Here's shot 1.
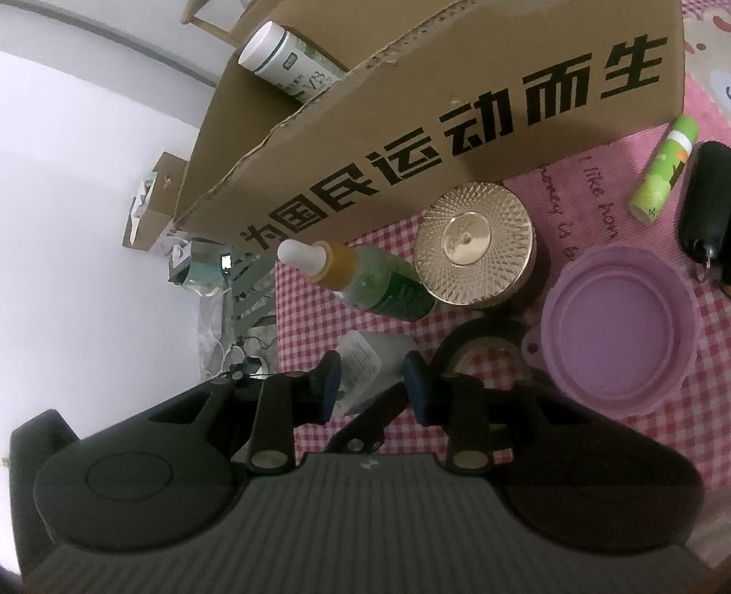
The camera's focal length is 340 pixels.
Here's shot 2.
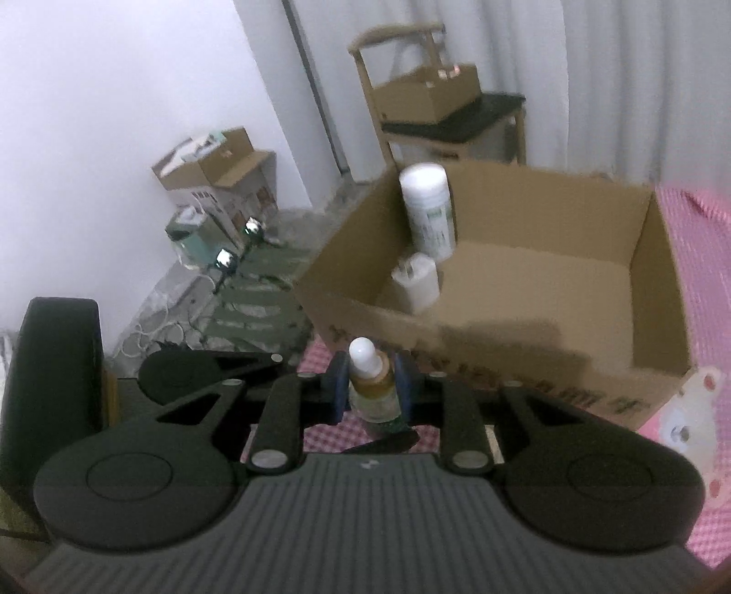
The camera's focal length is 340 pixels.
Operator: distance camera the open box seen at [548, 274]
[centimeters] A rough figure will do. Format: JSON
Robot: {"estimate_cm": 36}
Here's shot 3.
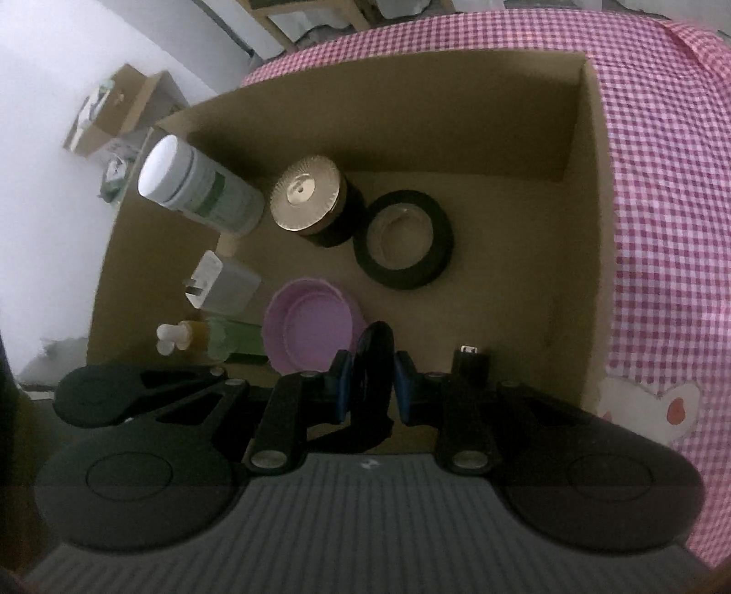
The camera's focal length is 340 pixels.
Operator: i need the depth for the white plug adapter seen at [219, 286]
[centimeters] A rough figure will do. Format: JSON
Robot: {"estimate_cm": 24}
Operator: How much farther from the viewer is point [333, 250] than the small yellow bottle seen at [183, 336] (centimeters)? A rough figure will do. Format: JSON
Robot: {"estimate_cm": 7}
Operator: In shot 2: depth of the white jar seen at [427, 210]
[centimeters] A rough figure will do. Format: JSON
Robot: {"estimate_cm": 36}
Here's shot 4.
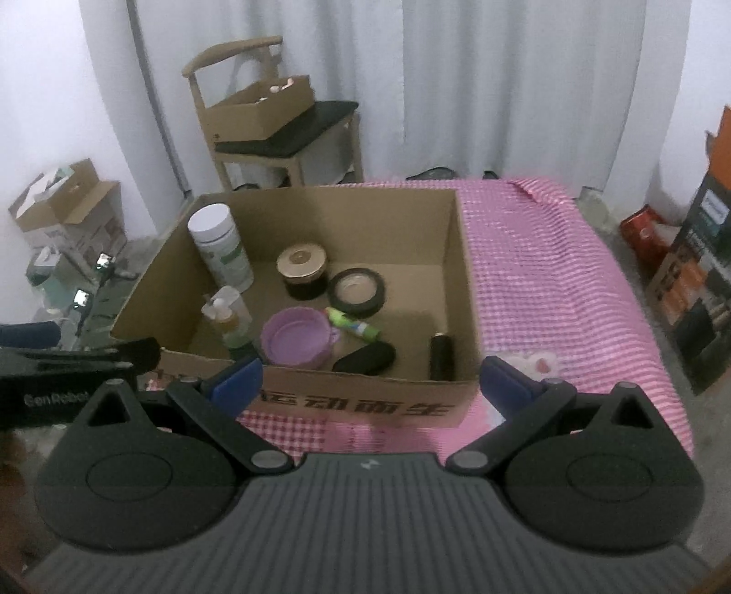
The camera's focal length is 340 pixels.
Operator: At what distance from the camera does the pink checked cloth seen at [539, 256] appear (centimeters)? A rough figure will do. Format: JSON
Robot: {"estimate_cm": 43}
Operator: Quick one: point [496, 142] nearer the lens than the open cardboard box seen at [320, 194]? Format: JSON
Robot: {"estimate": false}
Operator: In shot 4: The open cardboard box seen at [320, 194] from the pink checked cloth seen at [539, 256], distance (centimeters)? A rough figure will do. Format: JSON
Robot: {"estimate_cm": 30}
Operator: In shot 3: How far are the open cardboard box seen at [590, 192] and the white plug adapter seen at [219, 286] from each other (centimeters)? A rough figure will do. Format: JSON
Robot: {"estimate_cm": 24}
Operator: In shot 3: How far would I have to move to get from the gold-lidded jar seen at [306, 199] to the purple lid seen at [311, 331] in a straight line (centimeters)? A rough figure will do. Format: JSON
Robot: {"estimate_cm": 9}
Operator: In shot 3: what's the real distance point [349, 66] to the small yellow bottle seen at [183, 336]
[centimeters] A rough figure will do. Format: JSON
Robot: {"estimate_cm": 18}
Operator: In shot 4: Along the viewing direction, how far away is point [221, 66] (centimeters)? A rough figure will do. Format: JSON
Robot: {"estimate_cm": 104}
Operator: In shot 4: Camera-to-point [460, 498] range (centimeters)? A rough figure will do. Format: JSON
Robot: {"estimate_cm": 5}
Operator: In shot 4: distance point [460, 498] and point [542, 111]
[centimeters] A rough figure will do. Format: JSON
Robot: {"estimate_cm": 142}
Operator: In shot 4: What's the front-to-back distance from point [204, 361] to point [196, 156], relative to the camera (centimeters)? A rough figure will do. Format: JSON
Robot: {"estimate_cm": 105}
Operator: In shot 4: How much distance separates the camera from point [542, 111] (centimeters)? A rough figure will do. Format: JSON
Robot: {"estimate_cm": 110}
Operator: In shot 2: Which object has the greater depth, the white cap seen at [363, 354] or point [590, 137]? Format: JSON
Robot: {"estimate": "point [590, 137]"}
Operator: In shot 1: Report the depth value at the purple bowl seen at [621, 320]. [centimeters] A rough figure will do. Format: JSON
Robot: {"estimate_cm": 12}
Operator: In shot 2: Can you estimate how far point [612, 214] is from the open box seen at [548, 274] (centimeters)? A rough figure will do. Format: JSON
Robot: {"estimate_cm": 11}
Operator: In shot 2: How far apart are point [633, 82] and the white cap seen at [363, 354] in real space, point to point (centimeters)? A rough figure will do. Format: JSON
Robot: {"estimate_cm": 135}
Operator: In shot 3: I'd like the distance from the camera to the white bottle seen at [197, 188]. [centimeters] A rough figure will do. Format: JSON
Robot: {"estimate_cm": 22}
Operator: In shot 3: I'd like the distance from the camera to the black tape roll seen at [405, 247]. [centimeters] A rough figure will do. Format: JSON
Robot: {"estimate_cm": 24}
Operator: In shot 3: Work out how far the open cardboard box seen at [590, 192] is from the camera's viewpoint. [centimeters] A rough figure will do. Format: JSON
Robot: {"estimate_cm": 11}
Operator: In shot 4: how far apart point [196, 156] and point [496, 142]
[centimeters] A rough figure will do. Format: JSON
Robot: {"estimate_cm": 128}
